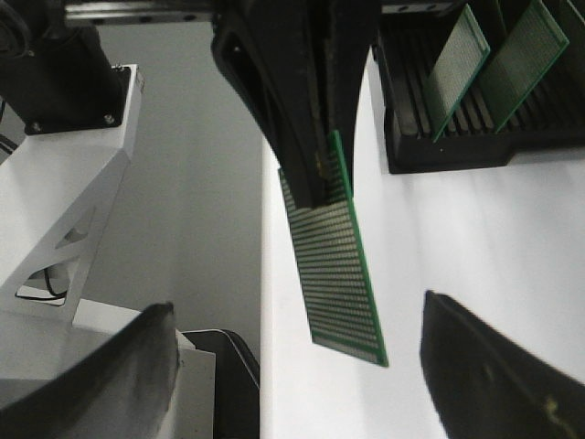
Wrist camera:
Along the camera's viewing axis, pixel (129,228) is 1287 millimetres out.
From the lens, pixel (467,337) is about 89 millimetres away.
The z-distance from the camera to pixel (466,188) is 360 millimetres.
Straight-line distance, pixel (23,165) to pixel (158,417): 403 millimetres.
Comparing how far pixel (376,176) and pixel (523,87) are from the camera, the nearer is pixel (523,87).
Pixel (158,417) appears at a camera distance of 102 millimetres.
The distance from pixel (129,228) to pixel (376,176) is 1058 millimetres.
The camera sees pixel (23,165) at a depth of 427 millimetres.
